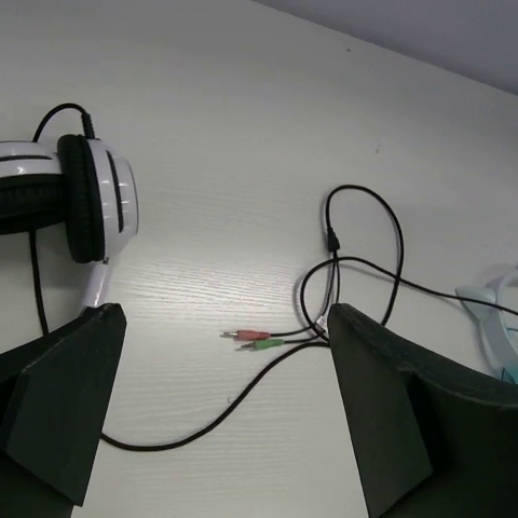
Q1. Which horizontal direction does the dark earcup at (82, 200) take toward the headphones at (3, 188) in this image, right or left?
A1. left

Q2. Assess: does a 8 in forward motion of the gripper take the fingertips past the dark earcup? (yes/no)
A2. yes

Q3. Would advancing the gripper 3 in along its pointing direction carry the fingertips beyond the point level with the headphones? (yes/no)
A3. no

